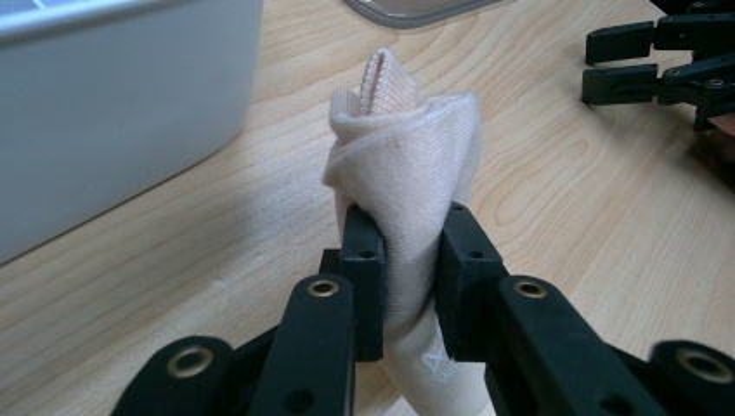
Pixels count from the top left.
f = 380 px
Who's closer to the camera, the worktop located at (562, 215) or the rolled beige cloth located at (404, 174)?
Closer: the rolled beige cloth

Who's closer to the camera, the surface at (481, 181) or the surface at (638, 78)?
Closer: the surface at (481, 181)

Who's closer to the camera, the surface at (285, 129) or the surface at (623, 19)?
Closer: the surface at (285, 129)

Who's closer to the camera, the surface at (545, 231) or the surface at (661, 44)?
Closer: the surface at (545, 231)

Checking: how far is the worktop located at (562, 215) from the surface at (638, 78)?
roughly 107 millimetres

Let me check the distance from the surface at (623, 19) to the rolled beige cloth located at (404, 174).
Looks like 389 millimetres.

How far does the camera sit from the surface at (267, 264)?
Estimated at 138 millimetres.

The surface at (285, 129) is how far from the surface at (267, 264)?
roughly 64 millimetres

